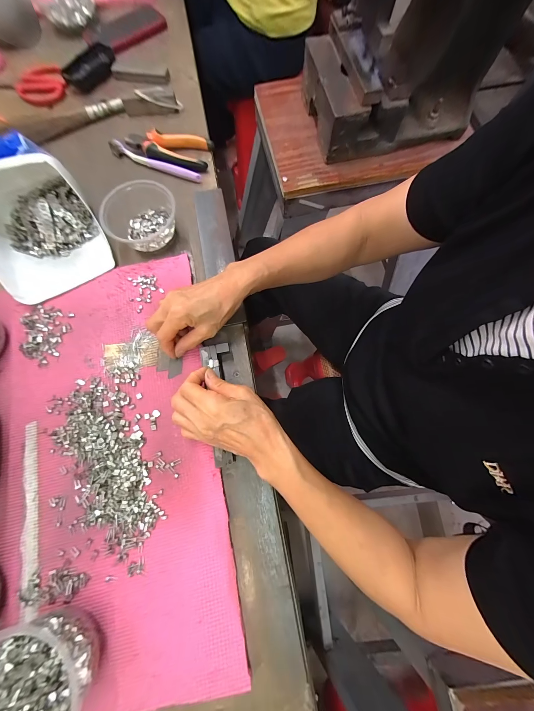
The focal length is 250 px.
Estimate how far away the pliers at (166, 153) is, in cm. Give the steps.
Opposite edges: (125, 139), (206, 172)
True span across the view ≈ 15.5 cm
Span in the image = √((206 − 125)² + (172 − 139)²) = 87 px
Distance = focal length × true span ÷ span in the image = 250 × 15.5 ÷ 87 = 44.5 cm
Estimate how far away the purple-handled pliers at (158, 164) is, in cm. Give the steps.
Opposite edges: (109, 145), (200, 182)
True span across the view ≈ 17.5 cm
Span in the image = √((200 − 109)² + (182 − 145)²) = 98 px
Distance = focal length × true span ÷ span in the image = 250 × 17.5 ÷ 98 = 44.6 cm
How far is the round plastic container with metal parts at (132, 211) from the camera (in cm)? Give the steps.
Opposite edges: (98, 215), (175, 215)
True span across the view ≈ 11.8 cm
Span in the image = 175 − 98 = 77 px
Distance = focal length × true span ÷ span in the image = 250 × 11.8 ÷ 77 = 38.3 cm
